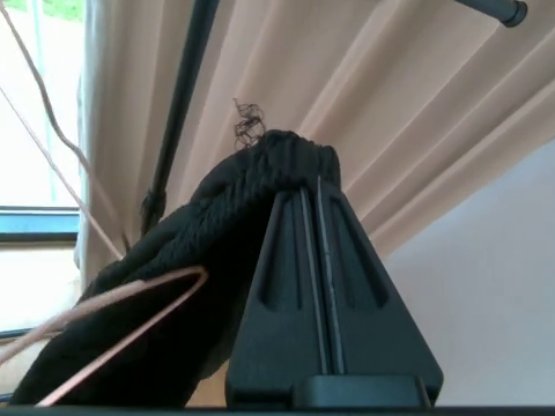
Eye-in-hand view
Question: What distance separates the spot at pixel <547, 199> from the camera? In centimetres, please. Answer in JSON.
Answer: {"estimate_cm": 95.0}

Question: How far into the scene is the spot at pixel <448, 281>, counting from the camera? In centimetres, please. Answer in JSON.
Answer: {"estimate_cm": 123.3}

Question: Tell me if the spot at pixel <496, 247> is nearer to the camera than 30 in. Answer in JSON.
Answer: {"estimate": false}

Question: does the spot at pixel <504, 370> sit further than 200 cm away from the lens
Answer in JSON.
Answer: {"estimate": false}

